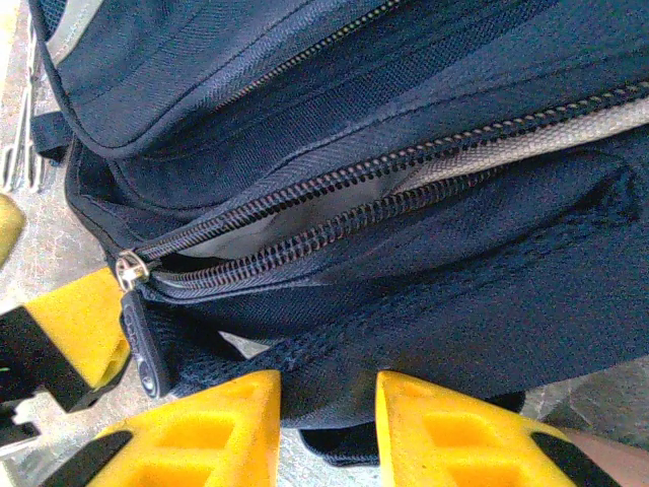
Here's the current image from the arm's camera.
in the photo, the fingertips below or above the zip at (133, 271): below
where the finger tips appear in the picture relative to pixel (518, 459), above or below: above
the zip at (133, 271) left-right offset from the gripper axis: left 55 mm
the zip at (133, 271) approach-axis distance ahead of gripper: 26 mm
